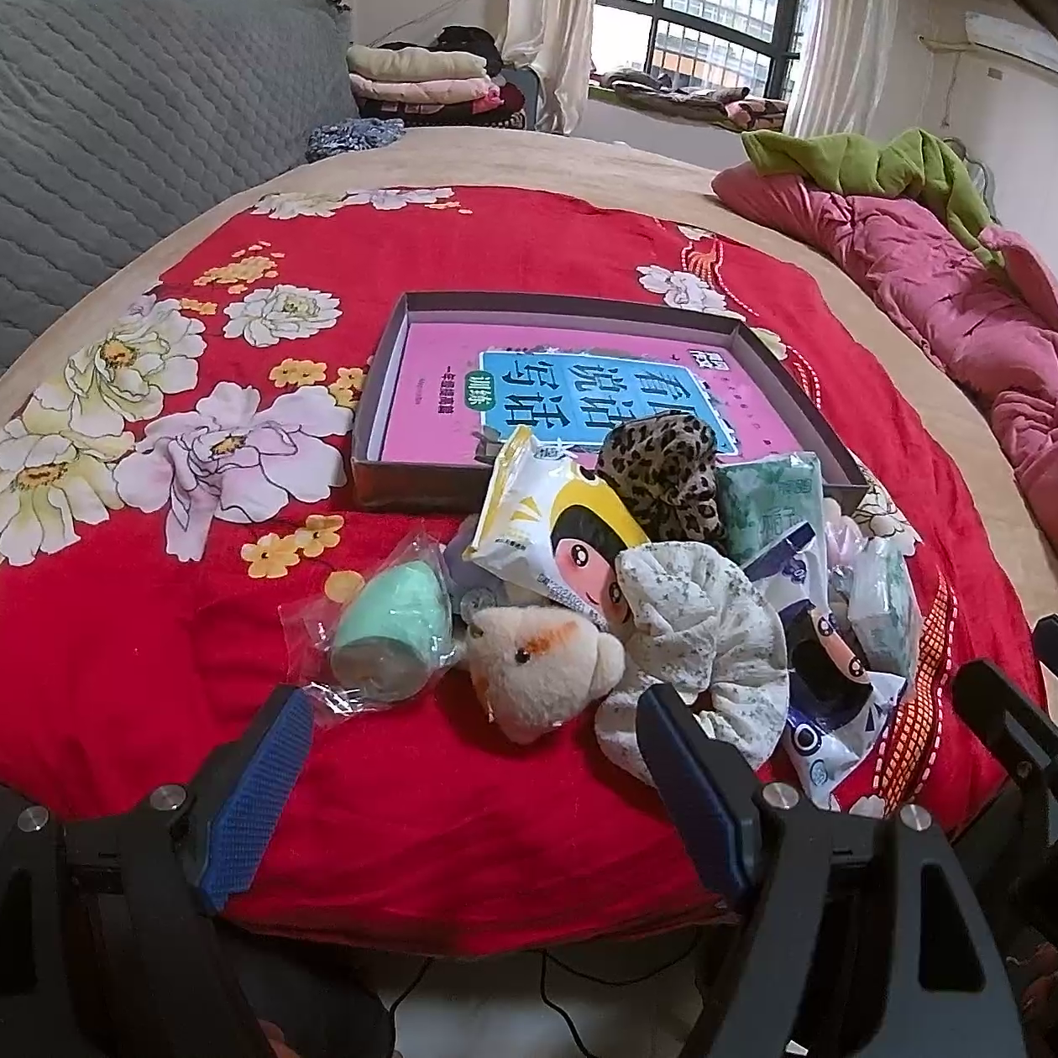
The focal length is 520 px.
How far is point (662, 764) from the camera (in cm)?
9.8
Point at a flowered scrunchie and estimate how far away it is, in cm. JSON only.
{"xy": [703, 631], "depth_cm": 17.0}
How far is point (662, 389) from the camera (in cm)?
34.7
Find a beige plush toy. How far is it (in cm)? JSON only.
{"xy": [535, 668], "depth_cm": 17.7}
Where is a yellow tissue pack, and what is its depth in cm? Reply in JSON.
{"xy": [552, 528], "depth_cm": 19.4}
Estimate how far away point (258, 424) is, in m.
0.294
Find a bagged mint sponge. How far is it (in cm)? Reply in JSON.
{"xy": [392, 626], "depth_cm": 18.4}
